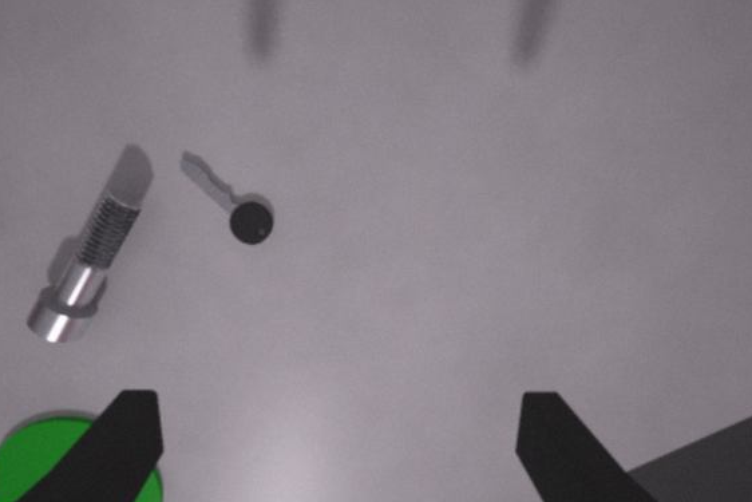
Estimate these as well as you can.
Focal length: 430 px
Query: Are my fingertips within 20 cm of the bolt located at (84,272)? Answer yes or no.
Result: Yes.
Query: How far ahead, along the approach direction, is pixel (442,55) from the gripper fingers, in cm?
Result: About 10.3 cm.
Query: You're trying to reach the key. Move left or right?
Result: Left.
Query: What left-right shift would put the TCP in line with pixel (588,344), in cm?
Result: Right by 12.7 cm.
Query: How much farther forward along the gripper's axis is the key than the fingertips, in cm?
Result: About 9.9 cm.
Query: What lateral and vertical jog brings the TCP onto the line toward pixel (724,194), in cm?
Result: Right by 18.2 cm and up by 4.8 cm.
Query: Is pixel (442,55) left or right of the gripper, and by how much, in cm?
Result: Right by 4.4 cm.
